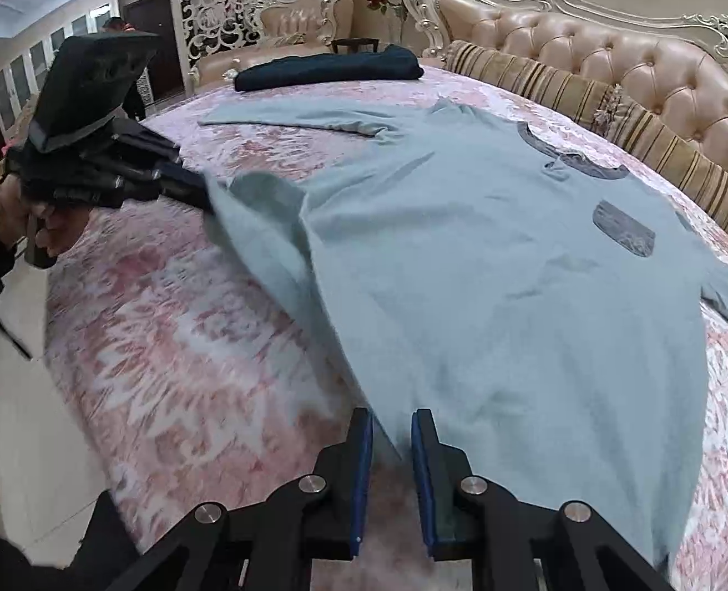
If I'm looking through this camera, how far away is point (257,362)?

about 180 millimetres

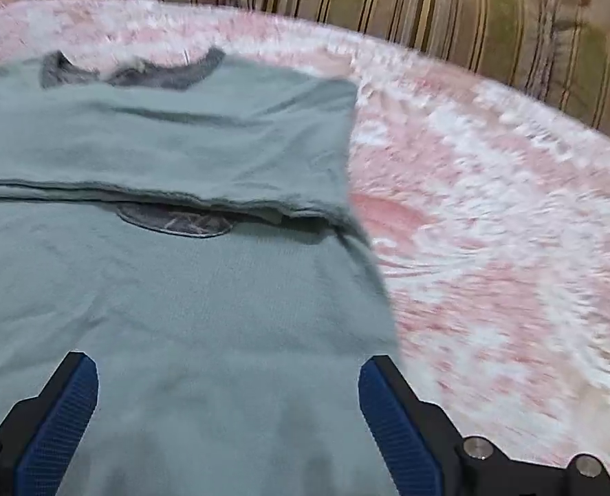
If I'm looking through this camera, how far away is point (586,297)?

about 211 millimetres

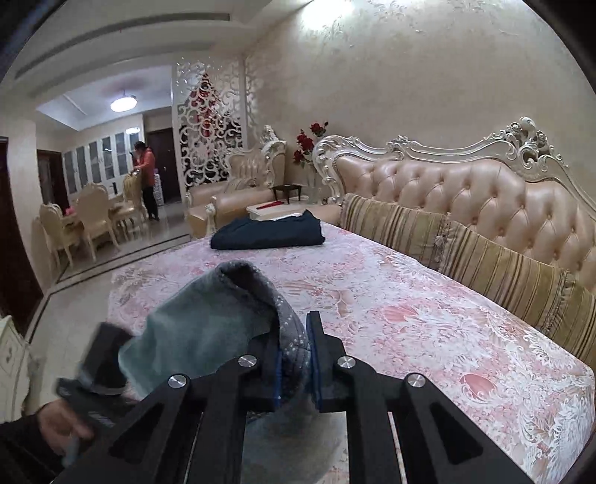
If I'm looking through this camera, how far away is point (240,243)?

about 686 millimetres

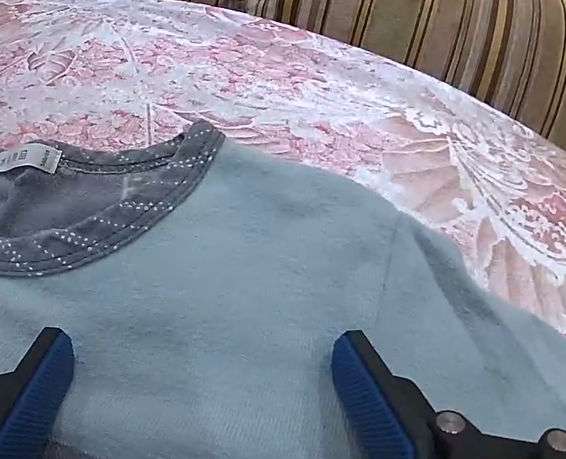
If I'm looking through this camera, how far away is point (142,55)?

about 213 millimetres

